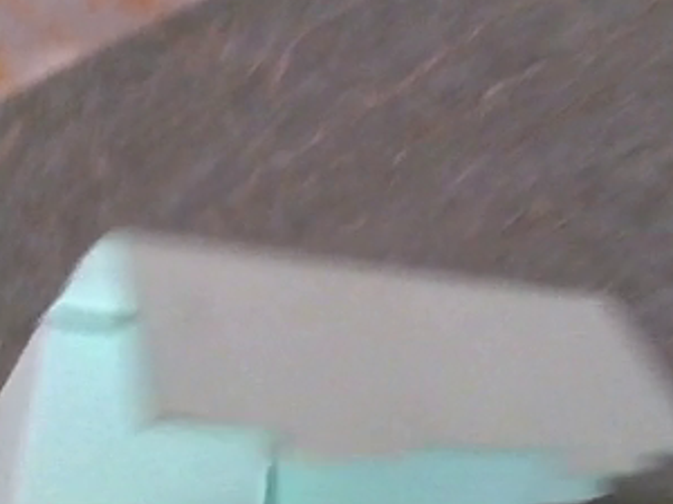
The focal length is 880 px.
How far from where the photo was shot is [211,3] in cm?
55.9

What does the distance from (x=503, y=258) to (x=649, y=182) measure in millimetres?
69

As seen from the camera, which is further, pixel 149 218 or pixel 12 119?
pixel 12 119

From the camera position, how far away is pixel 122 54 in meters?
0.590

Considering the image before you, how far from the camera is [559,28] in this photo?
40.8 cm

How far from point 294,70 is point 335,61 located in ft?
0.091

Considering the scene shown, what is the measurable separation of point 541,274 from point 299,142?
16.3cm

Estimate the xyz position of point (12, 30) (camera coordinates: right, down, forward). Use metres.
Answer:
(-0.218, -0.149, 0.589)

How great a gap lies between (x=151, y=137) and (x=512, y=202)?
9.84 inches

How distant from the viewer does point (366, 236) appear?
1.389ft

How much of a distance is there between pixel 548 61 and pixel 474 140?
50mm

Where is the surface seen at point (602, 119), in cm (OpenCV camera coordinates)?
(11.6, -5.8, 37.8)

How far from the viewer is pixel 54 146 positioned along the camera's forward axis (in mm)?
592

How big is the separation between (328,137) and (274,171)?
3.5 centimetres

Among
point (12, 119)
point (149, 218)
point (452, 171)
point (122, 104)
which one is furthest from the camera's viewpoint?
point (12, 119)

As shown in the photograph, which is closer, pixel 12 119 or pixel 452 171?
pixel 452 171

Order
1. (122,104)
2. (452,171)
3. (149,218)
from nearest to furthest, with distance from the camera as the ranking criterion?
(452,171) < (149,218) < (122,104)

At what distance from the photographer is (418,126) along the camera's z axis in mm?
432

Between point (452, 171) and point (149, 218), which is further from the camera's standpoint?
point (149, 218)

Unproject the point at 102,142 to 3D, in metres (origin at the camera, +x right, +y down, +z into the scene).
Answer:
(-0.150, -0.071, 0.565)

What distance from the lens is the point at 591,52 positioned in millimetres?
394

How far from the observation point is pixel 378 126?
0.445 m

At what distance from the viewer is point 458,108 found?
422mm
